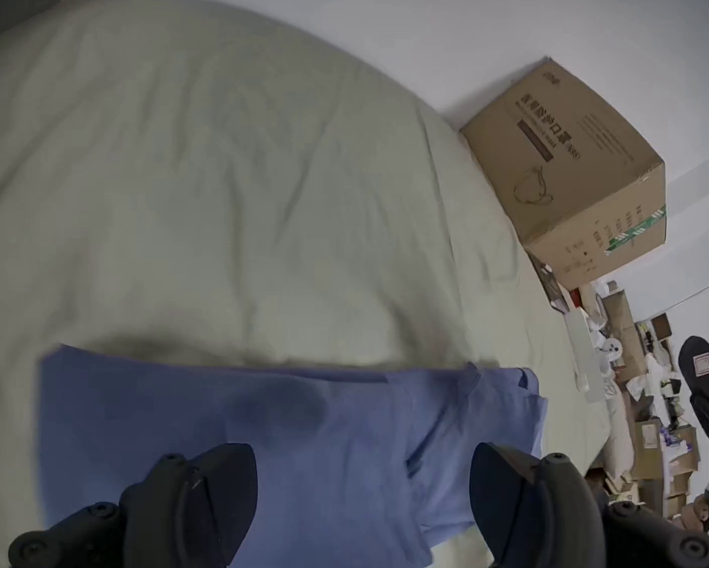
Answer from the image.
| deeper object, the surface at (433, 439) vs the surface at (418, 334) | The surface at (418, 334). |
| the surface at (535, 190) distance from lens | 71.4 centimetres. |
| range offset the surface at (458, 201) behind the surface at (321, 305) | 29.9 centimetres. |
